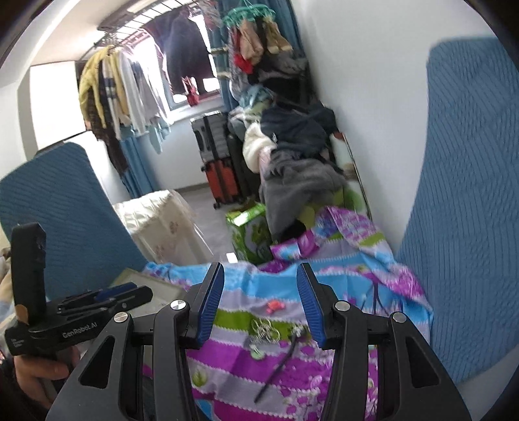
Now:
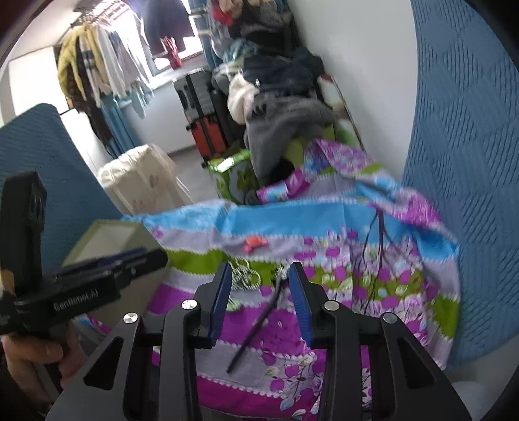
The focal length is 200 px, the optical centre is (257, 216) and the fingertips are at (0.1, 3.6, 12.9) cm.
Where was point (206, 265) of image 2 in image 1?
[235, 321]
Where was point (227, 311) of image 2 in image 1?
[254, 358]
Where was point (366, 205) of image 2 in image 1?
[365, 277]
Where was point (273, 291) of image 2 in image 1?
[289, 345]
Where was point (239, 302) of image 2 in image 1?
[264, 353]
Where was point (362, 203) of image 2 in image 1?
[362, 274]
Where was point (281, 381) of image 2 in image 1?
[294, 407]
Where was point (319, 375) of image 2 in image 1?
[321, 402]
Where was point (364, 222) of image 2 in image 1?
[362, 291]
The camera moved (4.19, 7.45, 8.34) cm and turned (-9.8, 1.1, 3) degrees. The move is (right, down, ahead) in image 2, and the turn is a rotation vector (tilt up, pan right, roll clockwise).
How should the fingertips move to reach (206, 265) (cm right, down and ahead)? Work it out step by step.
Match in image 1: (235, 321)
Lens distortion: significant, but it mostly cancels in the depth
Without the rotation = (235, 321) rotated by (9.8, -1.1, -3) degrees = (237, 282)
Disparity in x = 237 - 206 = 31 px
Pixels from centre = 237 - 257 = -20 px
Depth = (focal length * move right - pixels from centre * move ahead) / disparity = (200 * 4.19 - (-20) * 8.34) / 31 = (838 - (-166.8)) / 31 = 1004.8 / 31 = 32.4 cm
Right of the camera ~ -8.7 cm
Down from the camera ~ 8.2 cm
Offset = (right, down, depth) - fingertips = (-8.7, 8.2, 32.4) - (0.1, 3.6, 12.9) = (-8.8, 4.6, 19.5) cm
Between the fingers? no
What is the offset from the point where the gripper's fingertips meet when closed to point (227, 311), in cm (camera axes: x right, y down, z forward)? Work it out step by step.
Match in image 1: (254, 358)
Lens distortion: too large to triangulate
Estimated depth ~ 24.9 cm
Right of the camera ~ -4.1 cm
Down from the camera ~ 13.0 cm
Offset = (right, down, depth) - fingertips = (-4.1, 13.0, 24.9) - (0.1, 3.6, 12.9) = (-4.2, 9.4, 12.0) cm
Between the fingers? no
